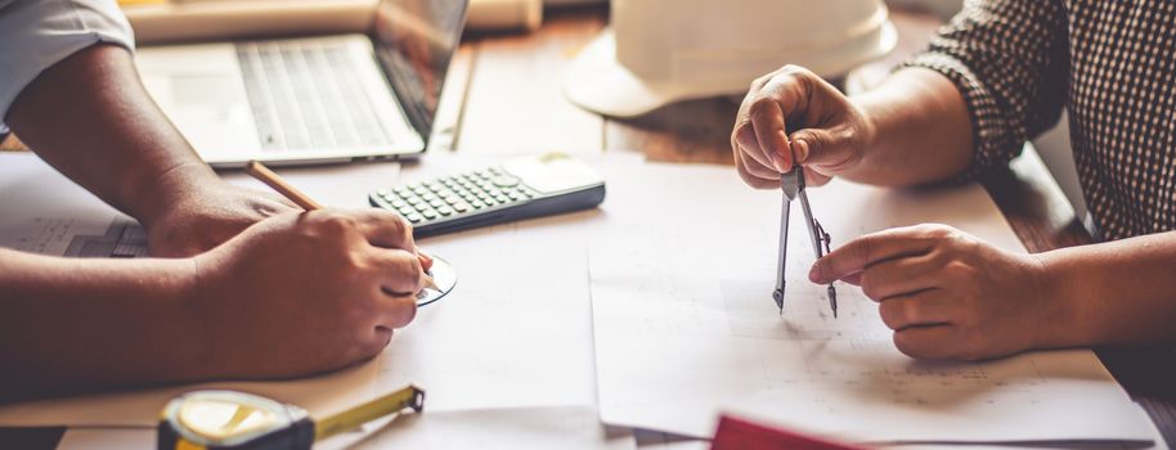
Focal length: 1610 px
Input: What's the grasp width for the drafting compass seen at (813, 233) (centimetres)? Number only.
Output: 2.9
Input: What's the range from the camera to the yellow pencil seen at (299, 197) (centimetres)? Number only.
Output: 97.5
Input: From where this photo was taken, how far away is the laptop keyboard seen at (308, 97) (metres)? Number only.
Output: 1.294
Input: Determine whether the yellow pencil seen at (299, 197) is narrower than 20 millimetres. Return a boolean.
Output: true
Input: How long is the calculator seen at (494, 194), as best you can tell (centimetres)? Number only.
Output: 15.9
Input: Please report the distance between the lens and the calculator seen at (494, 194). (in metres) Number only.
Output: 1.115
